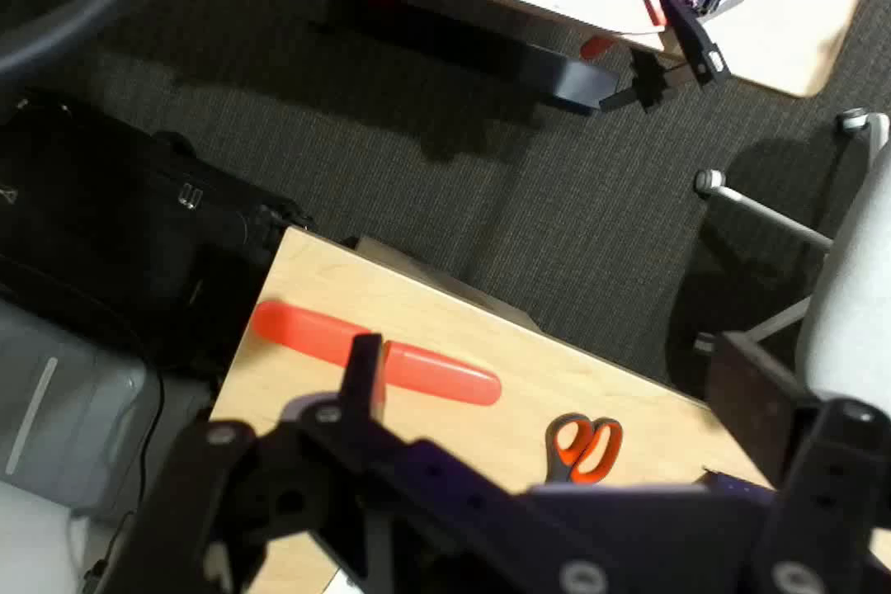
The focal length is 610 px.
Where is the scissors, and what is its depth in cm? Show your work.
Position in the image: (568, 456)
Edge pixels: (546, 448), (619, 448)
Apparent span = 619 - 546 = 73 px
True span ≈ 7.6 cm
Distance from the camera = focal length × true span / apparent span = 610 × 7.6 / 73 = 63.5 cm
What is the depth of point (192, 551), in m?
0.082
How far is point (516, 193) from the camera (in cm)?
135.5
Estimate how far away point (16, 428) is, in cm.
111.7
